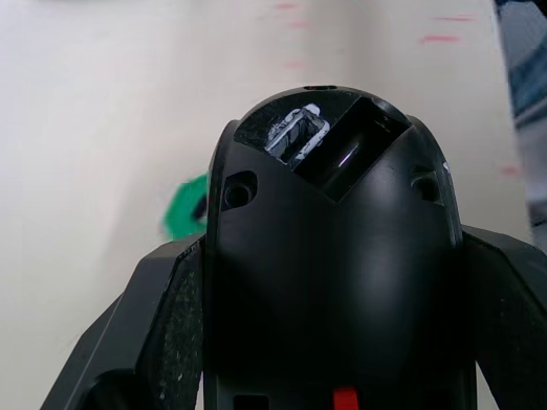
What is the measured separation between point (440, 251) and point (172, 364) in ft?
0.18

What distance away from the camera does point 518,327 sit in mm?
63

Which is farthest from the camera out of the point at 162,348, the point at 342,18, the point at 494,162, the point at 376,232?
the point at 342,18

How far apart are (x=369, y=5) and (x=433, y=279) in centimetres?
23.0

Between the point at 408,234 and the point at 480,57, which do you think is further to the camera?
the point at 480,57

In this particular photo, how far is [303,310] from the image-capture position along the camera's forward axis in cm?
7.8

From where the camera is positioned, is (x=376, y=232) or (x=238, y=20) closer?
(x=376, y=232)

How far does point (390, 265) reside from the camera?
8.0 cm

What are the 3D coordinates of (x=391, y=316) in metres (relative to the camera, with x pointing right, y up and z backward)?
(0.022, -0.021, -0.077)

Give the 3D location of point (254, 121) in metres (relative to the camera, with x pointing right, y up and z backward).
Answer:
(-0.004, 0.019, -0.095)

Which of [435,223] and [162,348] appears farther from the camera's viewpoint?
[435,223]

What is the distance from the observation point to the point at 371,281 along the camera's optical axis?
0.257 feet

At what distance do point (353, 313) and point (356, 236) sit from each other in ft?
0.05

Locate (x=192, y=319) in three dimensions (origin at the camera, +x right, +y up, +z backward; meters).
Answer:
(-0.015, -0.021, -0.076)

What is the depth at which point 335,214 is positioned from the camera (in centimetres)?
8.3

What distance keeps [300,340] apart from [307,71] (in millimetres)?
187

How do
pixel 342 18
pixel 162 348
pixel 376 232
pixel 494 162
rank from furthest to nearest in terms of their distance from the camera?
1. pixel 342 18
2. pixel 494 162
3. pixel 376 232
4. pixel 162 348

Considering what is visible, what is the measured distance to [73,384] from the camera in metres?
0.06

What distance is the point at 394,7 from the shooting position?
0.26m

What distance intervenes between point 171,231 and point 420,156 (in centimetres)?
12.8

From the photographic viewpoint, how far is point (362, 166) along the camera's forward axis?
93 millimetres

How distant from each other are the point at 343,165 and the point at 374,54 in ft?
0.55

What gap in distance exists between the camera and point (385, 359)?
7.4 cm
